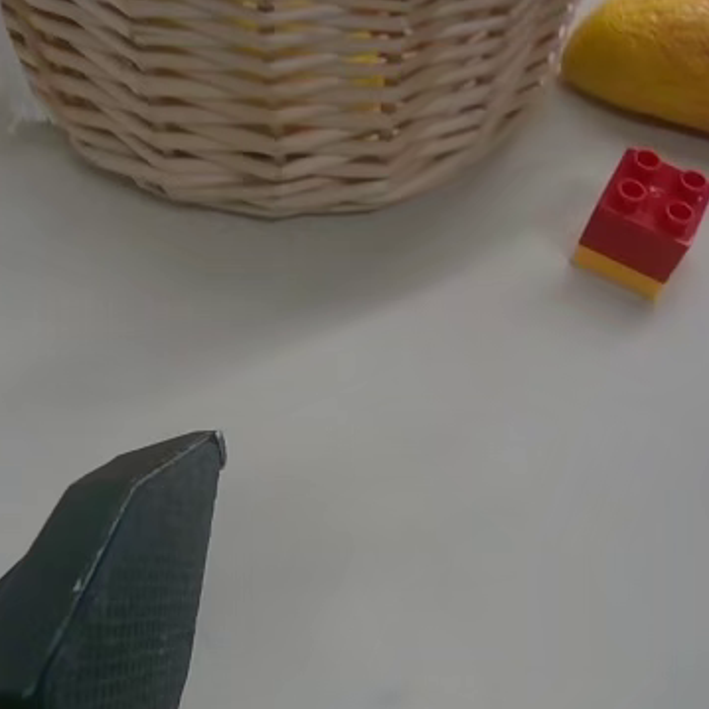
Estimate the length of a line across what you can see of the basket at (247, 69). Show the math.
Physical span ≈ 16.5 cm
Edge pixels: (24, 69), (551, 69)
Span in pixels = 551 − 24 = 527 px
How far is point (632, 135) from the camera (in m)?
0.295
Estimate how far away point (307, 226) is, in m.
0.256
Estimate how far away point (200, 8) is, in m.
0.194
